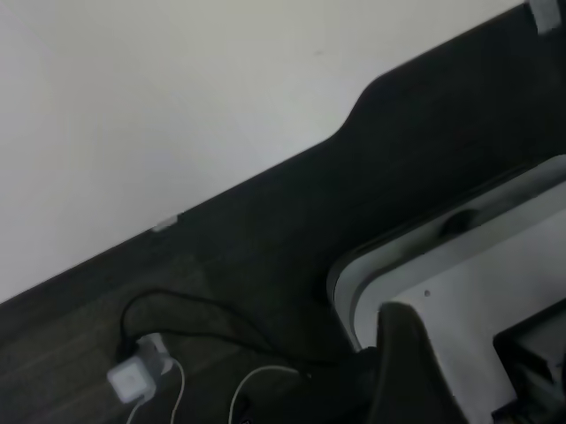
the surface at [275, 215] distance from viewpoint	117.7 cm.
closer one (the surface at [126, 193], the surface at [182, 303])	The surface at [126, 193].
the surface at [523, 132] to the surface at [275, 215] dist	60.5 cm.
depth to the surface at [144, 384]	104.1 cm.
